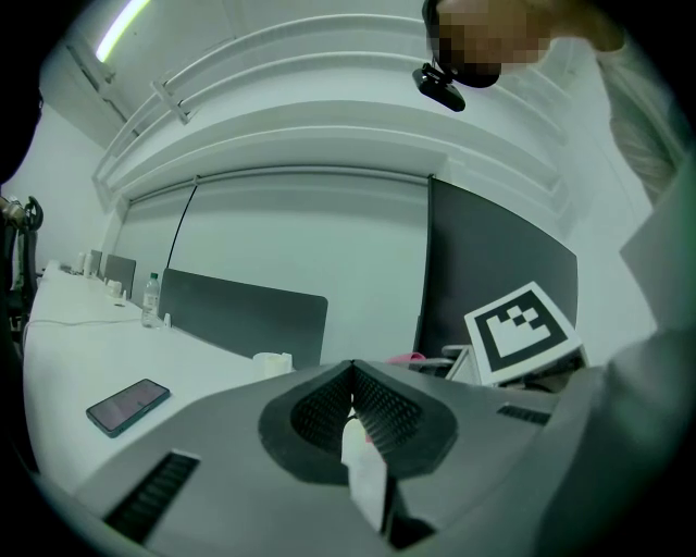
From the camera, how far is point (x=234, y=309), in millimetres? About 501 millimetres from the camera.
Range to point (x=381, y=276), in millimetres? The depth is 785 millimetres.
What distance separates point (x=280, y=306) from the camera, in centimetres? Approximately 49.8 centimetres.
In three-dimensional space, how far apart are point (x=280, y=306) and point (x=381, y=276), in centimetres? That's roughly 48.4 centimetres.
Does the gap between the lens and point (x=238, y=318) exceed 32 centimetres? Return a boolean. true
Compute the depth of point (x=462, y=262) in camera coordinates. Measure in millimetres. Estimated at 222 millimetres.
